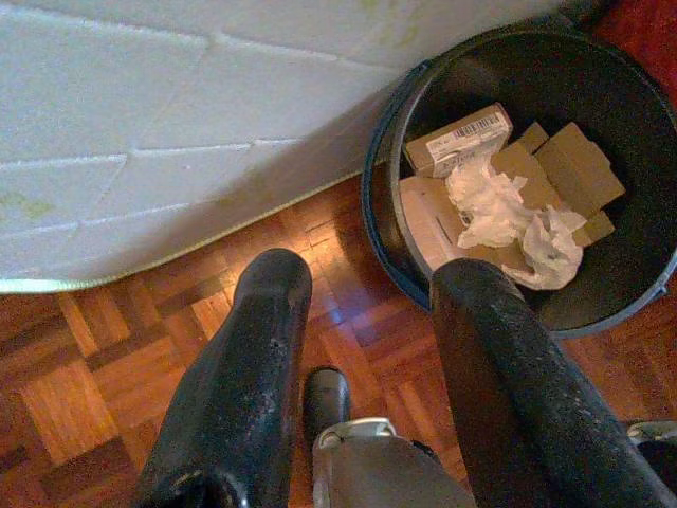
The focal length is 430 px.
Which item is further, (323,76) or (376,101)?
(376,101)

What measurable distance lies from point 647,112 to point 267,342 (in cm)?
47.6

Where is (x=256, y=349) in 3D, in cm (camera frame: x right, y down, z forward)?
(-1.2, 1.4, 6.5)

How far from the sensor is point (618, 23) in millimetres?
386

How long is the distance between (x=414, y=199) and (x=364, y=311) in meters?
0.222

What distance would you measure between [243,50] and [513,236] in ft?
1.270

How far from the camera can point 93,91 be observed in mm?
203

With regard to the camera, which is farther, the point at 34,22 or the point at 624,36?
the point at 624,36

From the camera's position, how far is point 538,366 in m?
0.064

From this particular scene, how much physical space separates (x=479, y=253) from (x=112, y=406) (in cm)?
53.5

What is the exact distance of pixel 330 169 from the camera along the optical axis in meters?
0.550

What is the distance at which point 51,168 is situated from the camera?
0.248 m

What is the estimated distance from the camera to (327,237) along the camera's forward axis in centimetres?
63.0

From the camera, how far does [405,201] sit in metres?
0.461

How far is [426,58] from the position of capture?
14.04 inches

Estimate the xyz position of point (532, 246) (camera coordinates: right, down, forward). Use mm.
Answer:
(218, -9, 481)

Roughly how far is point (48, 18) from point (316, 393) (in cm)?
51.1

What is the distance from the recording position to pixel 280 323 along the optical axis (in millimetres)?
71

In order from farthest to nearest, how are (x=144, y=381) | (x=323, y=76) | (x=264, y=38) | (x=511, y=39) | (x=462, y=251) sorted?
(x=144, y=381) → (x=462, y=251) → (x=511, y=39) → (x=323, y=76) → (x=264, y=38)

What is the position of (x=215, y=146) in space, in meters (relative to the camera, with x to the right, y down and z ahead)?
(-0.093, -0.081, 0.325)

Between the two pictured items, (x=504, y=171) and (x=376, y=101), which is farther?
(x=504, y=171)

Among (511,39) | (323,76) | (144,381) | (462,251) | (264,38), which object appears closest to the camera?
(264,38)

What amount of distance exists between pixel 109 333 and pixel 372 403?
15.24 inches
